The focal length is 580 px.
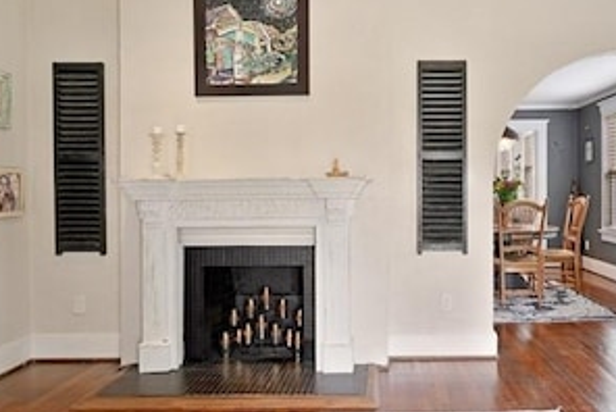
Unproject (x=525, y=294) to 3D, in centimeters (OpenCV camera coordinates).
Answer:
(231, 93, 592)

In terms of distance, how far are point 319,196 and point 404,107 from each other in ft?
2.97

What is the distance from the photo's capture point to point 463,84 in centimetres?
392

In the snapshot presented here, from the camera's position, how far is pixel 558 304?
5538mm

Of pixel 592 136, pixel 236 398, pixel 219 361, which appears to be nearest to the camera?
pixel 236 398

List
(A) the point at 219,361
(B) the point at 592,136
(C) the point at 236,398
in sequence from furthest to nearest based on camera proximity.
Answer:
(B) the point at 592,136 → (A) the point at 219,361 → (C) the point at 236,398

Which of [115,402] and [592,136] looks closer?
[115,402]

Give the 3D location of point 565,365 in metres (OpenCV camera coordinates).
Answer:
(1.71, 1.05, 3.70)

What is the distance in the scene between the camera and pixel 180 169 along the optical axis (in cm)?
389

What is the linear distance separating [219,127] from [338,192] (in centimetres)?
93

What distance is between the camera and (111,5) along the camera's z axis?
4.16 meters

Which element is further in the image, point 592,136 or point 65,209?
point 592,136

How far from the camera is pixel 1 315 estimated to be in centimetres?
400

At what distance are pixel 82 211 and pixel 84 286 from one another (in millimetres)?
524

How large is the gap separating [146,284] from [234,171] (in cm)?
90

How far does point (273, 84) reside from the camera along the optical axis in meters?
3.86

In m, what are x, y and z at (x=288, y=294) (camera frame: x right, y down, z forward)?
(-0.11, 0.59, 3.98)

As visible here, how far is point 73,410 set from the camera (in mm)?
3303

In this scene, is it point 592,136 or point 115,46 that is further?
point 592,136

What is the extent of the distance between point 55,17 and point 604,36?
3849 millimetres

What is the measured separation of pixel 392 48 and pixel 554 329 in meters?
2.66

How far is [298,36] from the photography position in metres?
3.83

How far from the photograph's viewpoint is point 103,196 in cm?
422
